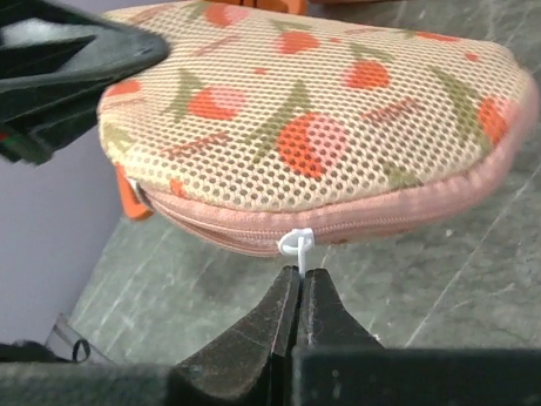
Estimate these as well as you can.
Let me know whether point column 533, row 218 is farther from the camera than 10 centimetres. yes
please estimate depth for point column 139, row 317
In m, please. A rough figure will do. 0.65
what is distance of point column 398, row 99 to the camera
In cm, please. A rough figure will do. 17
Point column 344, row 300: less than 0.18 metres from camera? no
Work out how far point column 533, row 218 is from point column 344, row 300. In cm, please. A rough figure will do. 16
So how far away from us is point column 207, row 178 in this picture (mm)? 155
